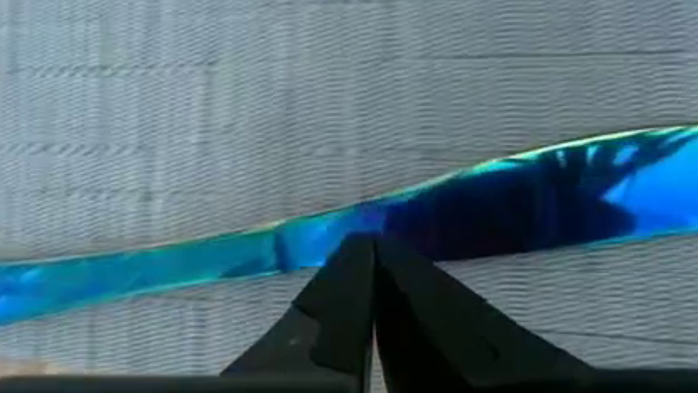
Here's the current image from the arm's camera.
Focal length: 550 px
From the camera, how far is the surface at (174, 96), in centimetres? About 13.4 centimetres.
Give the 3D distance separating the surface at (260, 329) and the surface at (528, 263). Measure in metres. ~0.060 metres
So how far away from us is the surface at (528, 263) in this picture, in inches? Maybe 4.5 inches.
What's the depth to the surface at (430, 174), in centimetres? Maybe 11.7 centimetres.
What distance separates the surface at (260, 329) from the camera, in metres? Estimated at 0.126 metres.
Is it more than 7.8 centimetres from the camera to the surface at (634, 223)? yep
